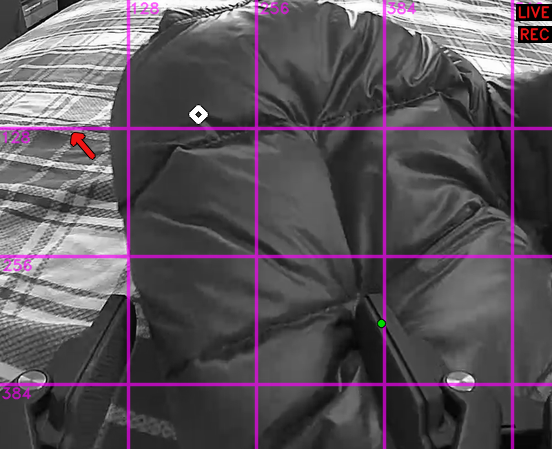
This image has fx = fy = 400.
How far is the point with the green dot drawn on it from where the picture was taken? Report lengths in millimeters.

approximately 101 mm

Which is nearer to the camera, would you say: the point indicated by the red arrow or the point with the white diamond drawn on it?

the point with the white diamond drawn on it

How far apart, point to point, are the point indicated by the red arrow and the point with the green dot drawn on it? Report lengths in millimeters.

approximately 236 mm

